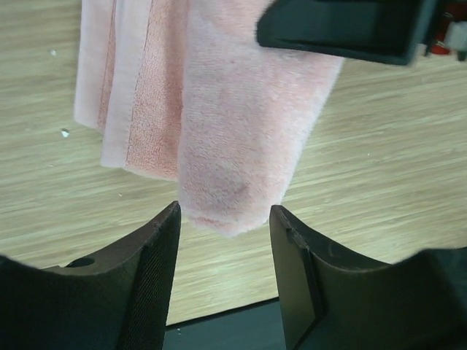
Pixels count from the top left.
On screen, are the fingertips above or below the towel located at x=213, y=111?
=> below
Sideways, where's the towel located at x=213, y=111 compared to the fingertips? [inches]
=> 0.3 inches left
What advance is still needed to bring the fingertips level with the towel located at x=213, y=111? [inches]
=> 2.3 inches
